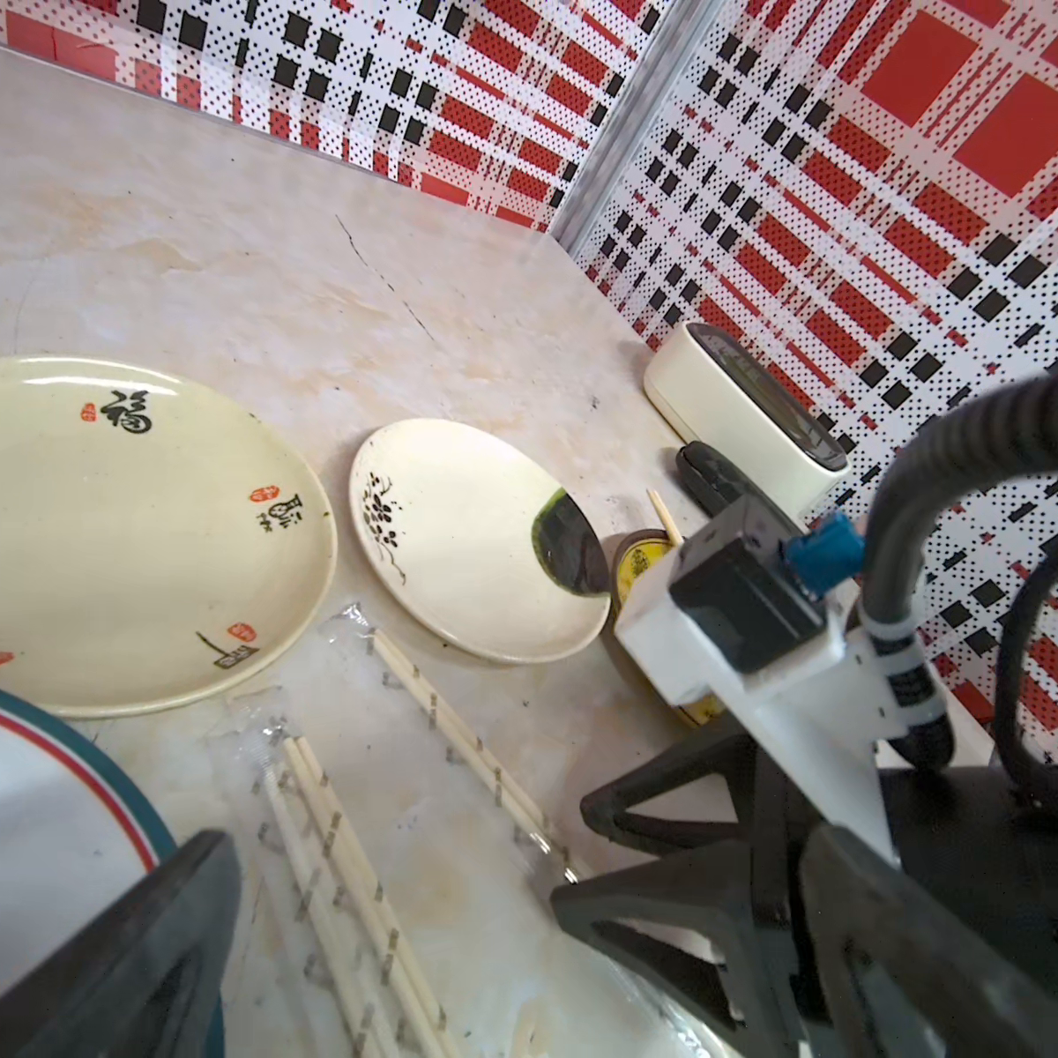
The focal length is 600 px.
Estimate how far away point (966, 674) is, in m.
0.593
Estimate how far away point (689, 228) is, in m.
0.727
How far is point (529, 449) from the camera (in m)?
0.414
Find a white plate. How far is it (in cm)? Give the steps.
Location: (476, 534)
Edge pixels: (369, 438), (586, 644)
Span in pixels = sqrt((586 - 369)^2 + (644 - 438)^2) = 299 px
Actual span: about 14.8 cm
Distance from the camera = focal length * actual span / span in pixels = 600 * 14.8 / 299 = 29.7 cm
